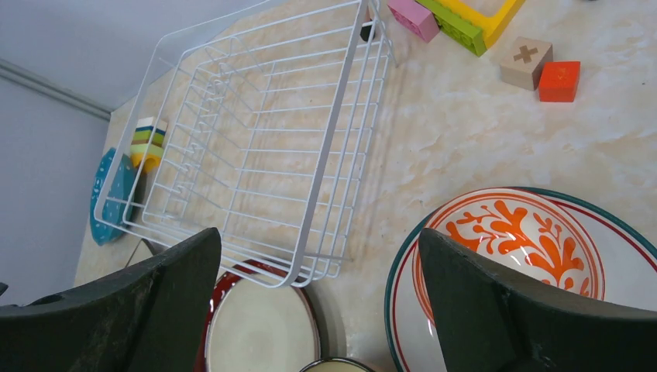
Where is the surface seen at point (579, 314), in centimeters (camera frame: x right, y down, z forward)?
(4.3, 2.2, 5.7)

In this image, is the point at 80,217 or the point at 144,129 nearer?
the point at 144,129

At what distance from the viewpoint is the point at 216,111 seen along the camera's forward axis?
59.9cm

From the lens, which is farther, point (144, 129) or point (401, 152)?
point (144, 129)

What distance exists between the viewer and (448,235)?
268 mm

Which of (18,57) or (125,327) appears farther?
(18,57)

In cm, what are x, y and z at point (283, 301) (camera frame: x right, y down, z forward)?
(-5.4, 13.3, 39.4)

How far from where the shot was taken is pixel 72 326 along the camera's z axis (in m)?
0.060

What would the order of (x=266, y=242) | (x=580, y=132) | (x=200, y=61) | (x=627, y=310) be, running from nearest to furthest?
(x=627, y=310) → (x=580, y=132) → (x=266, y=242) → (x=200, y=61)

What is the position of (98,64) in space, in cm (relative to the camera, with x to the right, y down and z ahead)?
(-54.2, -29.1, 78.1)

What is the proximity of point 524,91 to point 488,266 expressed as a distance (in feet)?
0.896

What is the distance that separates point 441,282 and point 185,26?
0.770 meters

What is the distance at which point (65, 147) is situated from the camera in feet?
2.745

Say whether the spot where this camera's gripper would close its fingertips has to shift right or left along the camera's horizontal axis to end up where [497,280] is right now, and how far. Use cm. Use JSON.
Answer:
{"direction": "right", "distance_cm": 4.8}

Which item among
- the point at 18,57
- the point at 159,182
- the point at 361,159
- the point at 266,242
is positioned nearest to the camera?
the point at 361,159

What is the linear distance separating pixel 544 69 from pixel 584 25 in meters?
0.066

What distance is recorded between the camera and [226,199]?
1.678ft

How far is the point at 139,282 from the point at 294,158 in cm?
37.4

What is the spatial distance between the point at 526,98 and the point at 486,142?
5.1cm

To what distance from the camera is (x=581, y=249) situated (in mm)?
208

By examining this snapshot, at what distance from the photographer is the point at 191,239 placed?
12.5 centimetres

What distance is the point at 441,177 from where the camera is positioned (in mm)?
330

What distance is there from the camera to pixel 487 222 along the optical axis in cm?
26.2

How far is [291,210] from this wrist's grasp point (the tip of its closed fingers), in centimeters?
28.4

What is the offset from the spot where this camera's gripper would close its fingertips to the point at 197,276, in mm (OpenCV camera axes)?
(-43, 11, -29)

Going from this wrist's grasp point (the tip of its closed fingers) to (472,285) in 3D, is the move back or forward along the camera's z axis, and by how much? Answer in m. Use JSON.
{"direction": "back", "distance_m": 0.054}

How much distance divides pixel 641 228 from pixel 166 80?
2.741ft
